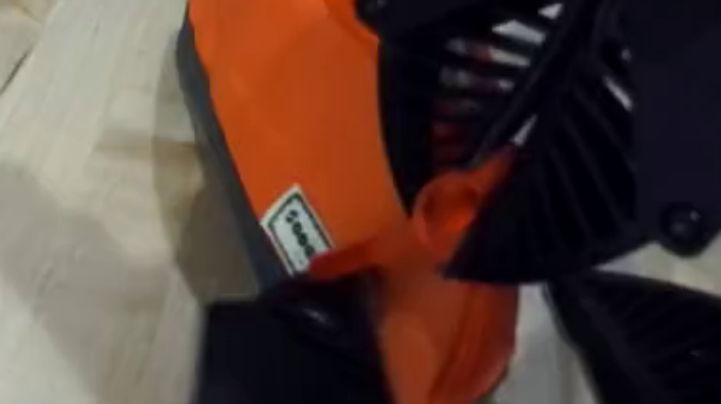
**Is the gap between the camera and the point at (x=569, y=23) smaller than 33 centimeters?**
Yes

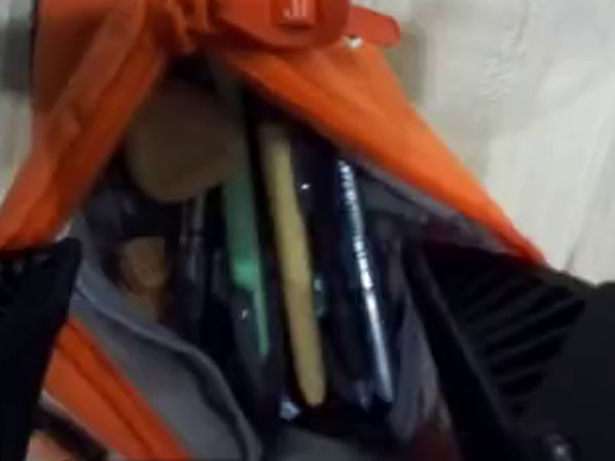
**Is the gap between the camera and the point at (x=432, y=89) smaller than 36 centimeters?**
Yes

